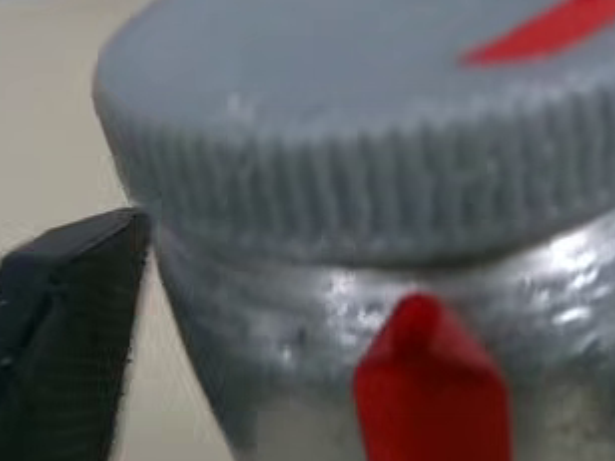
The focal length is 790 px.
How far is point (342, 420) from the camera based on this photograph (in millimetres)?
62

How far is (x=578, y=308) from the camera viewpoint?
6.0 centimetres

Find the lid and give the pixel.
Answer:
(416, 98)

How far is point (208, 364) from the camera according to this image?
7.0cm

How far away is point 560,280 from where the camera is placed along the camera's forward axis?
5.9 cm

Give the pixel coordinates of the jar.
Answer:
(452,368)

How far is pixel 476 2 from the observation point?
66 mm

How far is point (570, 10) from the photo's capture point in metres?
0.061

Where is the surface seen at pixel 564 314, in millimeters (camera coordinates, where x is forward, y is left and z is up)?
(59, -20, -6)

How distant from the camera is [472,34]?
6.2cm

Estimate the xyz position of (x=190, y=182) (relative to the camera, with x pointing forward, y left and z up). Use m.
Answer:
(0.061, 0.009, 0.004)

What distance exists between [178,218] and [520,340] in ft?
0.093

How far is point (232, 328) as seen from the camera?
2.53 inches
